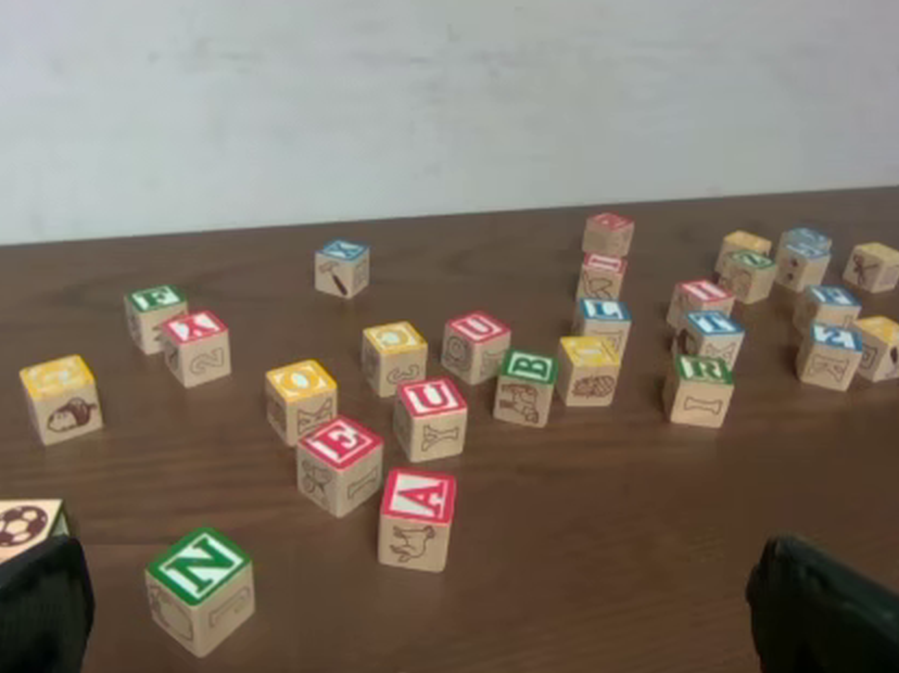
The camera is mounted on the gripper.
**If the red-faced cube at <433, 407> and the block at <200, 578> were packed into a tray keeping their left-to-right order from the photo, which end would the block at <200, 578> go in, left or right?**
left

**After the wrist spins the camera half a turn around its viewing axis, where would the red-faced cube at <433, 407> be relative to the block at <200, 578>: right or left?**
left

